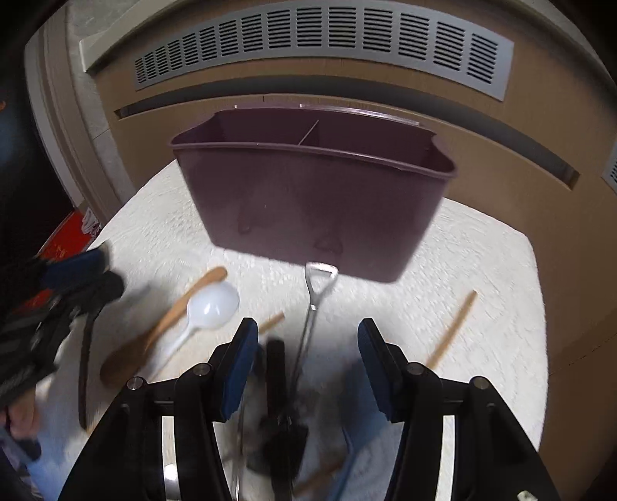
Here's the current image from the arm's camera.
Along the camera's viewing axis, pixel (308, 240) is 16.7 cm out.
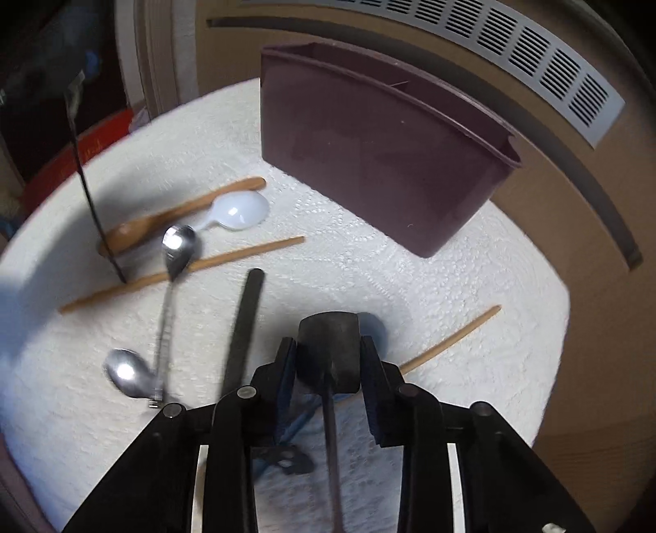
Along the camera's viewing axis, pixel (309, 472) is 10.5 cm out.
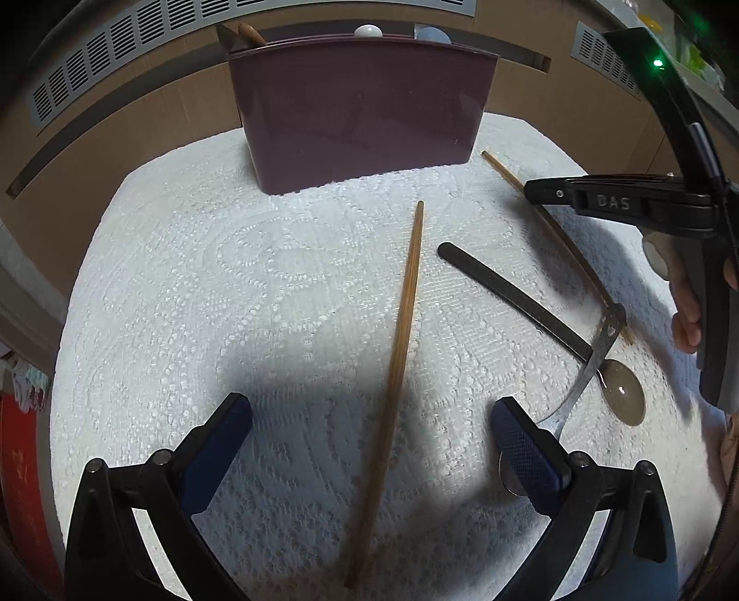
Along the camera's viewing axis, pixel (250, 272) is 14.2 cm out.
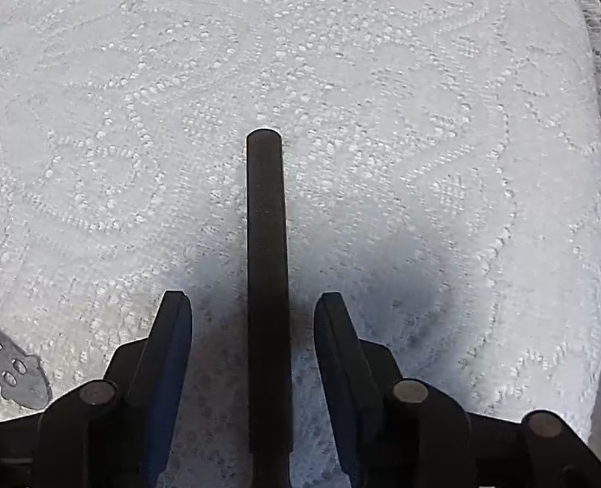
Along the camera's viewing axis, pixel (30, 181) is 14.7 cm out.
